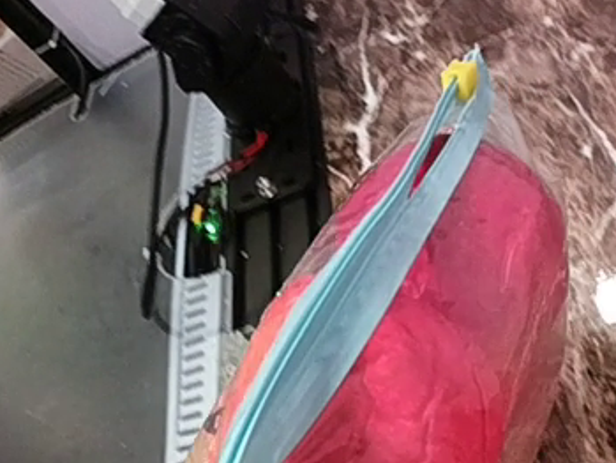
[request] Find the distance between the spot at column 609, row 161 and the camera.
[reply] approximately 33.5 centimetres
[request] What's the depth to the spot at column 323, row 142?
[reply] approximately 45.7 centimetres
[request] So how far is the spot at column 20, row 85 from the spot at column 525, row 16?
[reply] approximately 63.8 centimetres
